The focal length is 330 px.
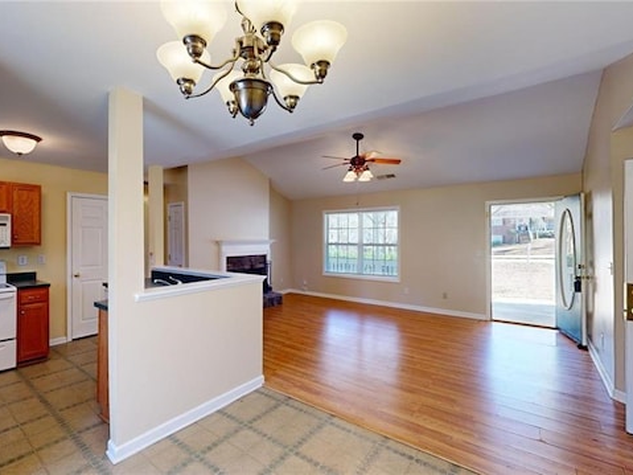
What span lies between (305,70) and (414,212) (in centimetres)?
567

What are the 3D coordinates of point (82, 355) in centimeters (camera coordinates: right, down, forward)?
(-279, 140, 367)

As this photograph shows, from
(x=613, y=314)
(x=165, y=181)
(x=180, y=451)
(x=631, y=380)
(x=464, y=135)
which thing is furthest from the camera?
(x=165, y=181)

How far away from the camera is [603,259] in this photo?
3.65 metres

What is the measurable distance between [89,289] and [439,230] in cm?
596

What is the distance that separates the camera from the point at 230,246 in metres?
6.29

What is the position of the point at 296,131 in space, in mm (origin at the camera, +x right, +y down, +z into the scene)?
(-182, -875, 2747)

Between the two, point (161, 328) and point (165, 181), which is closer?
point (161, 328)

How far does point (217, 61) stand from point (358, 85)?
890 millimetres

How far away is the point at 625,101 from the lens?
2.64 m

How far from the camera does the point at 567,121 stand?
4.28 meters

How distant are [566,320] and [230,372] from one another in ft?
16.0

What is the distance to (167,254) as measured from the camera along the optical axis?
6.14 m

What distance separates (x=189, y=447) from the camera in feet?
7.08

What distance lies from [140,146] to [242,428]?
2.16m

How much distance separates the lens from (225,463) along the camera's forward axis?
2027mm

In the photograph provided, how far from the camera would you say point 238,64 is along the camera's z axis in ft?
6.56

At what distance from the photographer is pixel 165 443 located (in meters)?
2.18

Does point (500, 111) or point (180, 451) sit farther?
point (500, 111)

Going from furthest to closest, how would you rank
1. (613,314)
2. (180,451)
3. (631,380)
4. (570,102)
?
(570,102), (613,314), (631,380), (180,451)

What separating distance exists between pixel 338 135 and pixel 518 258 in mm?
6165

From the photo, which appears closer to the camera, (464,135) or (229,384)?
(229,384)

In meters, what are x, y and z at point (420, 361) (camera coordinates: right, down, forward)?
(1.16, 1.42, 3.93)
